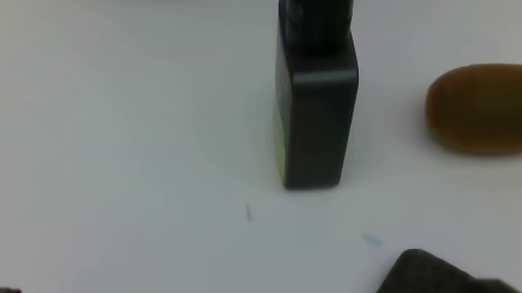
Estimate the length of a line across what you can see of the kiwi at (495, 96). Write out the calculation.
True size ≈ 5.9 cm
Opposite edges: (495, 63), (495, 155)
Size in the image = 155 - 63 = 92 px
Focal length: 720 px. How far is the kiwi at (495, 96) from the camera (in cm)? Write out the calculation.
Distance from the camera = focal length · true size / size in the image = 720 · 5.9 / 92 = 46.2 cm
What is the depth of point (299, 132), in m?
0.396
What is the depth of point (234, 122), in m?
0.489
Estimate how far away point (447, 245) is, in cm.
42.3
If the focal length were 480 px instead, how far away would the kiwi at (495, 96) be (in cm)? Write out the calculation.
Distance from the camera = focal length · true size / size in the image = 480 · 5.9 / 92 = 30.8 cm
